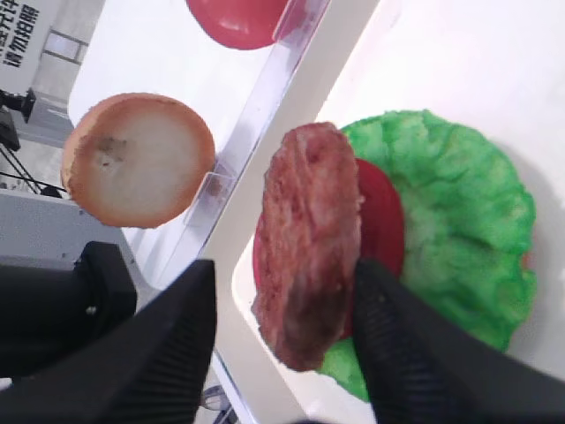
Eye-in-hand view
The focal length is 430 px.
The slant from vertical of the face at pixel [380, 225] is 76 degrees.
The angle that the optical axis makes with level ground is 42 degrees.
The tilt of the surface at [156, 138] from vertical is 1 degree.
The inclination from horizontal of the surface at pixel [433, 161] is 4 degrees.
